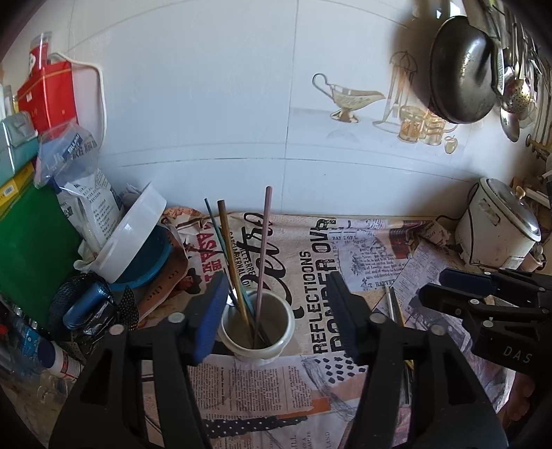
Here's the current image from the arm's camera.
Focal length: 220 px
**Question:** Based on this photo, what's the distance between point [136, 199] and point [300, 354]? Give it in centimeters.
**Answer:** around 34.9 cm

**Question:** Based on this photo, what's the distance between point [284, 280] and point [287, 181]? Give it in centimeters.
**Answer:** around 18.4 cm

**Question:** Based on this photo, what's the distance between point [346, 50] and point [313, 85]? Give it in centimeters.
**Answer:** around 8.4 cm

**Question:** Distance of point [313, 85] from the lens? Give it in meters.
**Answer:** around 0.280 m

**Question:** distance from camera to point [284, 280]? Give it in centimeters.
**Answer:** around 38.0 cm

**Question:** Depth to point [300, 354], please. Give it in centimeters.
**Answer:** around 27.8 cm

